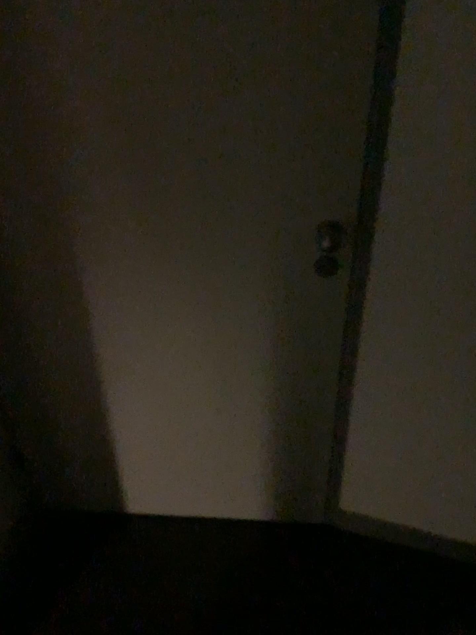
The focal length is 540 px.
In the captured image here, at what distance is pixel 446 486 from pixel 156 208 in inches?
42.4

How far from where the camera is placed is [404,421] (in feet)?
4.63

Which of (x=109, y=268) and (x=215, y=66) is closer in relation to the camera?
(x=215, y=66)

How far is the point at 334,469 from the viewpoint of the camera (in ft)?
5.19

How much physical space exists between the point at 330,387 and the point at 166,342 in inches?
17.3

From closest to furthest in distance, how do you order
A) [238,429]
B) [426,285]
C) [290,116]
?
[290,116], [426,285], [238,429]

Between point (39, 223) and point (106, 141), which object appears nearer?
point (106, 141)

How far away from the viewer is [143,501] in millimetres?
1728

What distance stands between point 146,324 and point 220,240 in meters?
0.31

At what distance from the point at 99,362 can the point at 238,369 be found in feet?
1.21

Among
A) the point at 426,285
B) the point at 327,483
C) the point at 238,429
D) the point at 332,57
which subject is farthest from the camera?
the point at 327,483

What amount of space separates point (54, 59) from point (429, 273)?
873 millimetres

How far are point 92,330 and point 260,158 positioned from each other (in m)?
0.61

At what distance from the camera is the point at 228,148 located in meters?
1.08

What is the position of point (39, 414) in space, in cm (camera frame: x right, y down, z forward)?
(-57, 30, 155)

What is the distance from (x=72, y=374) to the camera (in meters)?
1.46

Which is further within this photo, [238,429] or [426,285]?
[238,429]

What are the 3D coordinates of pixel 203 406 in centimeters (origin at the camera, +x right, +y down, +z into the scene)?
(-9, 26, 148)

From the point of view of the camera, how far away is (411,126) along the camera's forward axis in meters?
1.03

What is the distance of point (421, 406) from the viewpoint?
137 cm

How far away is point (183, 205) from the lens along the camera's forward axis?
116 cm

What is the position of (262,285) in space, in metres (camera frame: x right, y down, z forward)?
(0.06, -0.06, 1.25)

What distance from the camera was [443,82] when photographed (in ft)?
3.18
